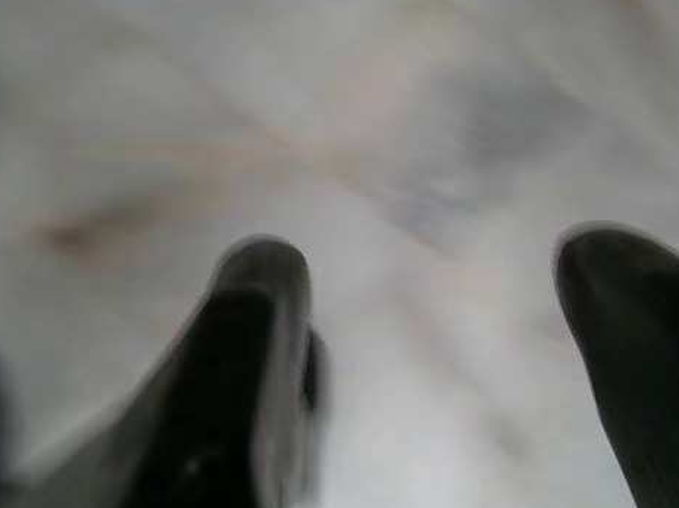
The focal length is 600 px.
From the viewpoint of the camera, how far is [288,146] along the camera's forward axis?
2.109 feet

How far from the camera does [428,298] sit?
642 millimetres

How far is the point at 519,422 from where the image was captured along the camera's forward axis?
649 mm

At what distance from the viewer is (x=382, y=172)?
647mm

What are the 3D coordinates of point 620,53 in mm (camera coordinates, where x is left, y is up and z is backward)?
(-357, 254, -726)

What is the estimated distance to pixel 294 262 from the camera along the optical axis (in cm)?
9.9

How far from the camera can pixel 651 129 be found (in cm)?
72.9

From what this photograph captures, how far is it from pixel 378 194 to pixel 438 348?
0.180 metres

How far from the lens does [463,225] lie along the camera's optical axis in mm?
653

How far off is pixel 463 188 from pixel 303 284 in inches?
22.77

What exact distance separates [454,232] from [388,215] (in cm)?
7.7

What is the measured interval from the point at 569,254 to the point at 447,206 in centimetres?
56.4

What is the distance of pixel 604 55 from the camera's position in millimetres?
723

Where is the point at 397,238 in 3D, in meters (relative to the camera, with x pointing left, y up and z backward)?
(-0.064, 0.016, -0.642)

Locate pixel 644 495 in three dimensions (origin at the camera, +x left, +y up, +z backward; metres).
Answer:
(-0.040, -0.032, -0.077)

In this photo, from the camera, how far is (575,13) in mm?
720

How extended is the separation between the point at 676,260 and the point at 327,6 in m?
0.666
